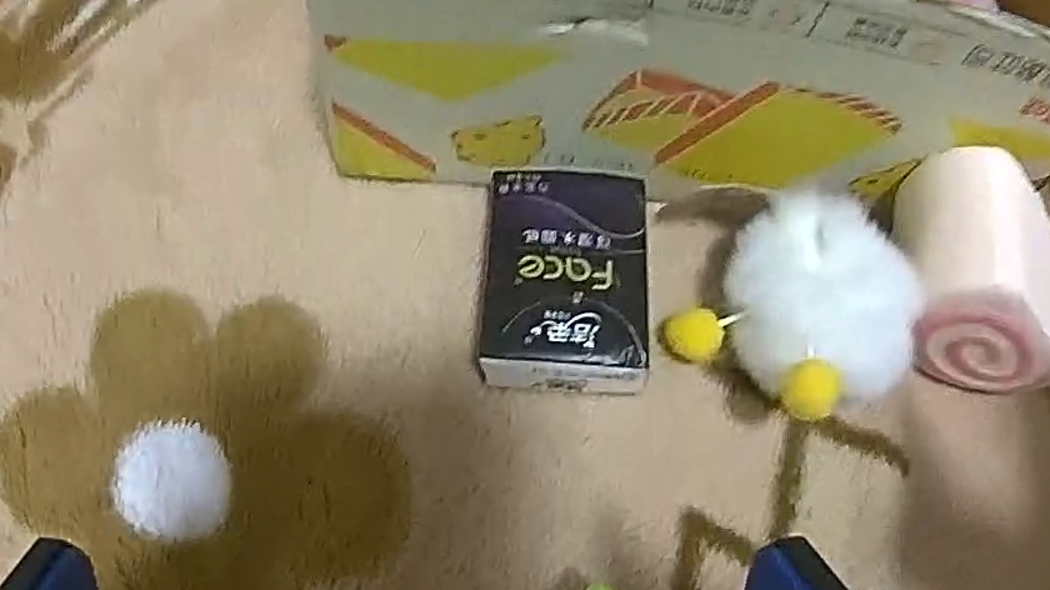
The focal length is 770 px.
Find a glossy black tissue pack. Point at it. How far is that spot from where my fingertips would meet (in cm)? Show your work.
Where the fingertips would meet: at (420, 524), depth ~ 13.1 cm
Glossy black tissue pack: at (565, 281), depth ~ 21.3 cm
Forward = object depth - fingertip depth = 21.3 - 13.1 = 8.2 cm
Right of the fingertips ~ 4.0 cm
Down from the fingertips ~ -4.6 cm
Total distance = sqrt(forward**2 + right**2 + down**2) = sqrt(8.2**2 + 4.0**2 + (-4.6)**2) = 10.2 cm
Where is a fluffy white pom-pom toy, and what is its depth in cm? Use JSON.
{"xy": [814, 296], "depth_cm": 18.9}
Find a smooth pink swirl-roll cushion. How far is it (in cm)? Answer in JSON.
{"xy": [990, 289], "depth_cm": 16.8}
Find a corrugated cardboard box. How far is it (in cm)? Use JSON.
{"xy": [694, 59], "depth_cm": 17.7}
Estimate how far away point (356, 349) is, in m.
0.224
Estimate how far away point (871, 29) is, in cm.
15.3
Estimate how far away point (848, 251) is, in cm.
19.2
